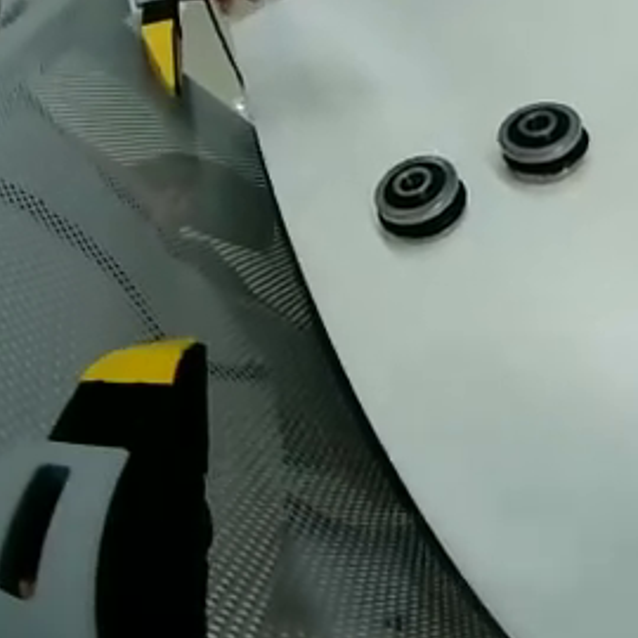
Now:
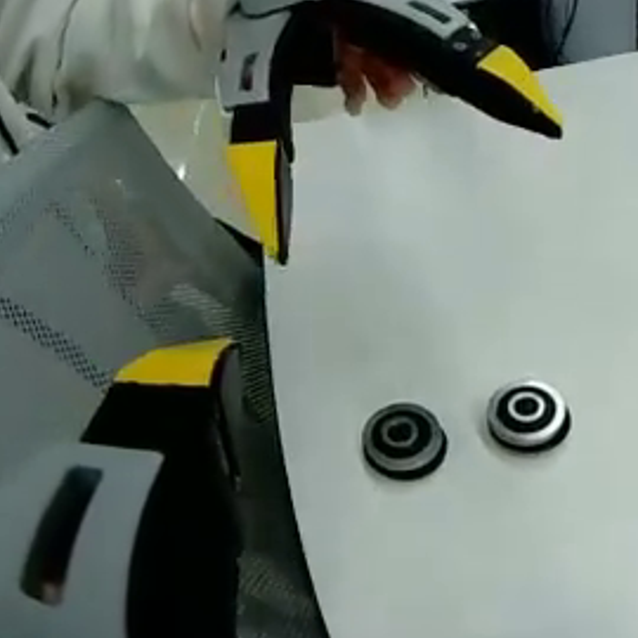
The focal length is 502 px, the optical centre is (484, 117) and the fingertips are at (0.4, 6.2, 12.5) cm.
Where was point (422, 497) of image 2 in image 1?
[444, 251]
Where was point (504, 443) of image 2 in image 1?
[522, 166]
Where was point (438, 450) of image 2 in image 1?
[456, 190]
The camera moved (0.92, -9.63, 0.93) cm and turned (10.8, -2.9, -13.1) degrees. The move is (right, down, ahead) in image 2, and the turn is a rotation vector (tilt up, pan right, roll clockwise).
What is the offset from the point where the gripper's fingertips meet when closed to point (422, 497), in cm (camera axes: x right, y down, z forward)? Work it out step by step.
Match in image 1: (444, 251)
Lens distortion: too large to triangulate
Estimated depth ≈ 20.1 cm
Right of the camera ≈ -3.2 cm
Down from the camera ≈ 19.4 cm
Offset = (right, down, depth) - fingertips = (-3.2, 19.4, 20.1) - (0.4, 6.2, 12.5) = (-3.6, 13.2, 7.6) cm
Would closing now pinch that exact spot? no
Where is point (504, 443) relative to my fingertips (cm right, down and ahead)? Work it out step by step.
Match in image 1: (522, 166)
Lens distortion: too large to triangulate
Estimated depth ≈ 22.0 cm
Right of the camera ≈ 1.0 cm
Down from the camera ≈ 16.8 cm
Offset = (right, down, depth) - fingertips = (1.0, 16.8, 22.0) - (0.4, 6.2, 12.5) = (0.6, 10.6, 9.5) cm
Would closing now pinch that exact spot? no
